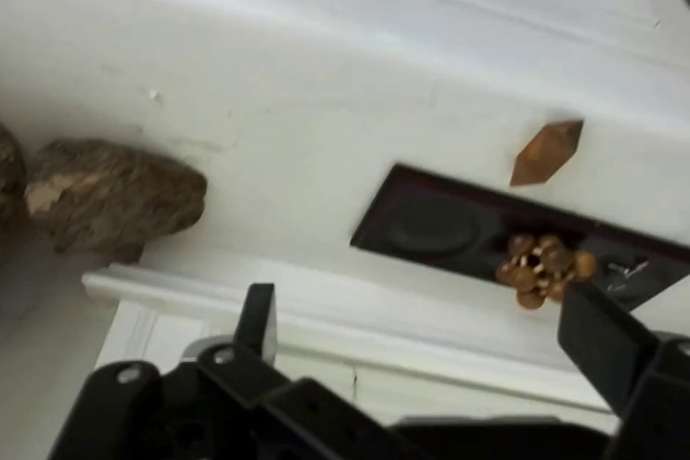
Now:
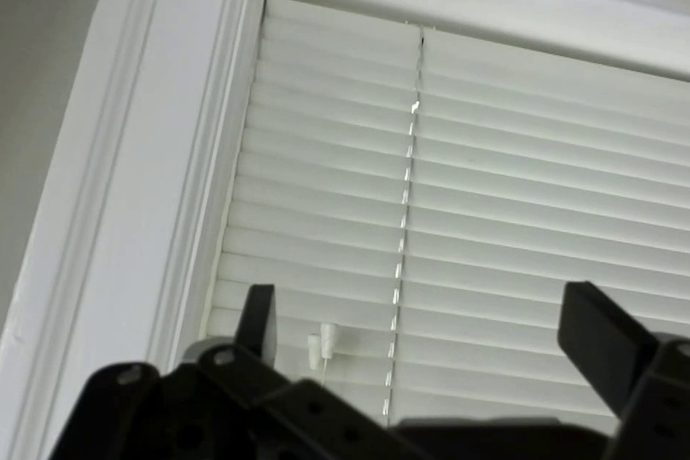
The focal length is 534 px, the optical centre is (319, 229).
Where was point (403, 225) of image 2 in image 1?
out of view
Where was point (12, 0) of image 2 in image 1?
[17, 366]
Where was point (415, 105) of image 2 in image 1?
hidden
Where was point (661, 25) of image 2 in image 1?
[541, 375]
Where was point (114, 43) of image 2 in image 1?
hidden
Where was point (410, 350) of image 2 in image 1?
out of view
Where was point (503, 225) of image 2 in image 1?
out of view
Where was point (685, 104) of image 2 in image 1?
hidden
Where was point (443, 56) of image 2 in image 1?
[373, 395]
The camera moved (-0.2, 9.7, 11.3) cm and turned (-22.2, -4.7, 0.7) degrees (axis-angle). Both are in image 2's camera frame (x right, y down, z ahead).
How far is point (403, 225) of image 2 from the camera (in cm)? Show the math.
Match in image 1: out of view, so can't triangulate
Depth by eye ≈ 39.8 cm
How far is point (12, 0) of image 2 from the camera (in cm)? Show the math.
Match in image 1: (17, 366)
Lens distortion: small
Without the rotation = (17, 366) rotated by (22.2, 4.7, -0.7) degrees = (79, 158)
Shift in y = 158 - 0 = 158 px
Pixels from centre = 158 - 229 = -71 px
Depth = (focal length × move down - pixels from centre × move ahead) / shift = (534 × 9.7 - (-71) × 11.3) / 158 = (5179.8 - (-802.3)) / 158 = 5982.1 / 158 = 37.9 cm
